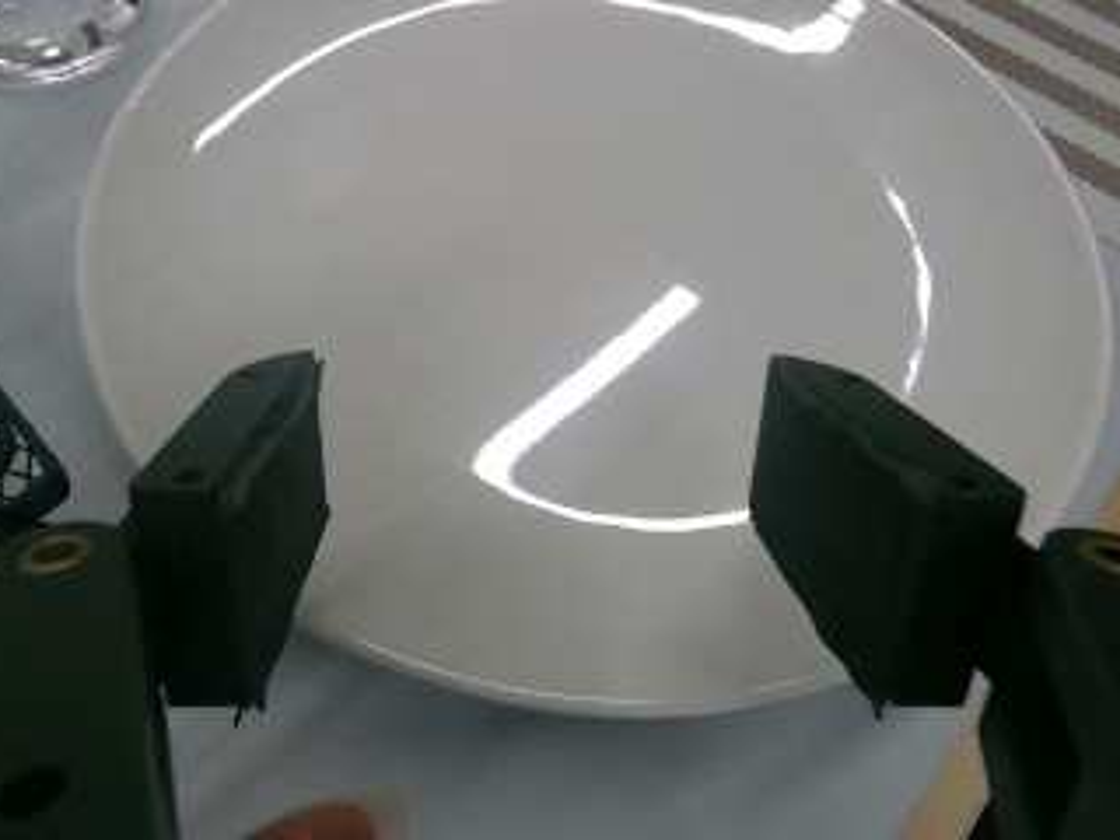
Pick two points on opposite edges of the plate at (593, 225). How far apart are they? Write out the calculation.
Actual size ~ 19.0 cm
Edge pixels: (89, 358), (1111, 358)
Size in pixels = 1111 - 89 = 1022 px
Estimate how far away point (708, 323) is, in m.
0.164
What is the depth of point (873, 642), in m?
0.081
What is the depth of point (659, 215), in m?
0.177
